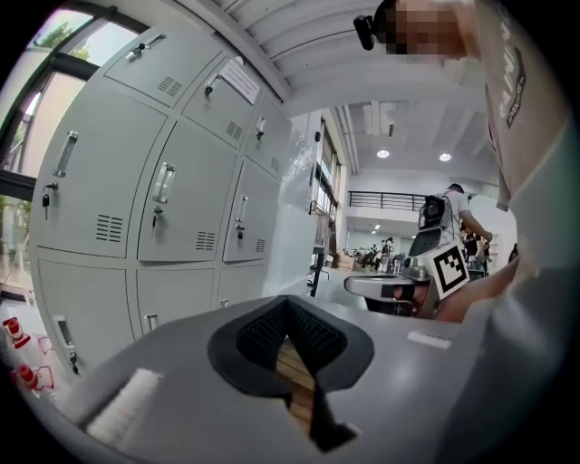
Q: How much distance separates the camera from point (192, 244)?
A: 38.9 centimeters.
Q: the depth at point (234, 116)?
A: 44.4 centimeters.
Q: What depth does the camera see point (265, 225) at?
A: 69.6 centimeters.
